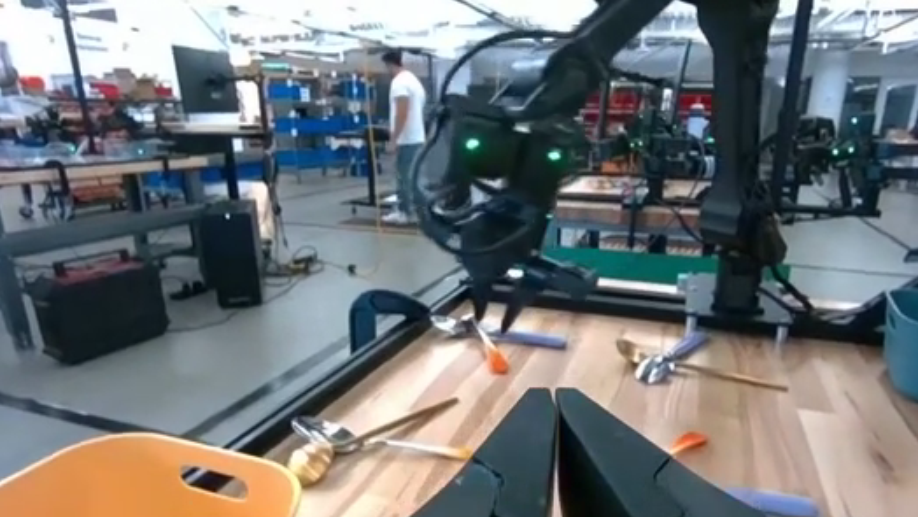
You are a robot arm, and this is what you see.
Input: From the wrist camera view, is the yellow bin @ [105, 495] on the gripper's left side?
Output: yes
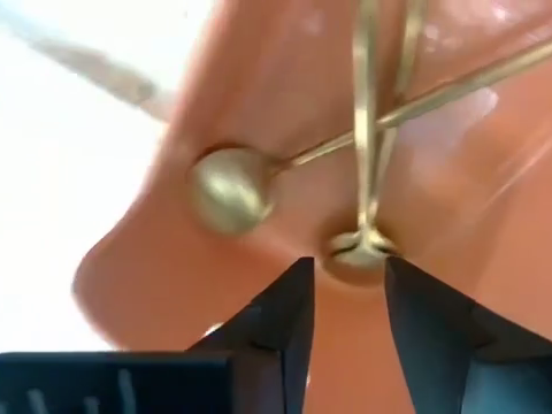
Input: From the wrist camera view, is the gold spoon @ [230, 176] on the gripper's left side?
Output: yes
